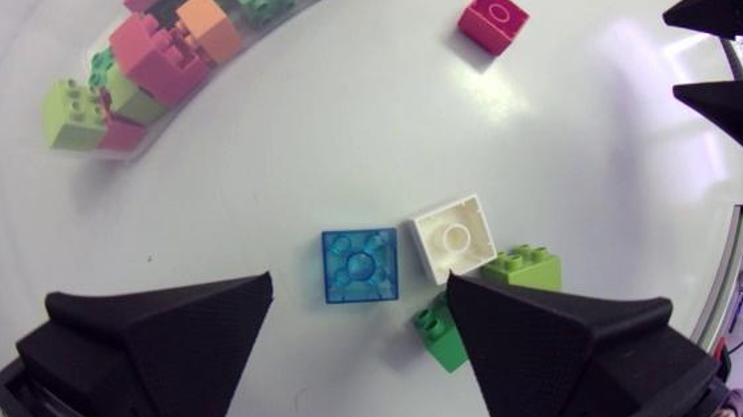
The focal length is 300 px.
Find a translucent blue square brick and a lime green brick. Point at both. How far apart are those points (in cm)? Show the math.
Translucent blue square brick: at (360, 251), depth ≈ 12.5 cm
Lime green brick: at (525, 267), depth ≈ 12.0 cm
Difference across the image ≈ 7.5 cm
Depth difference = 12.5 - 12.0 = 0.5 cm
Total distance = √(difference across the image² + depth difference²) = √(7.5² + 0.5²) = 7.5 cm
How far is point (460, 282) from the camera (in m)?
0.097
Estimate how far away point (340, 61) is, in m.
0.152
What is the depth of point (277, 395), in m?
0.144
